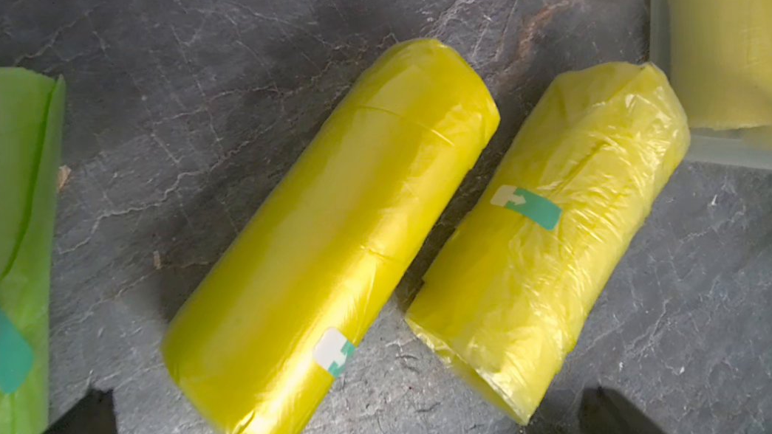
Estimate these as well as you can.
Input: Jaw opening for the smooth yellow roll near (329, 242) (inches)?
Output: About 1.9 in across.
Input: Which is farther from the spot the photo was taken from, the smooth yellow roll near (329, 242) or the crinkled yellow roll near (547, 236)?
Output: It would be the crinkled yellow roll.
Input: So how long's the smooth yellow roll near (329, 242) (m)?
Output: Around 0.128 m, longest side.
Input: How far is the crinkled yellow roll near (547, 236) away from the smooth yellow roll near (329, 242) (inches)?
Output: About 3.4 in.
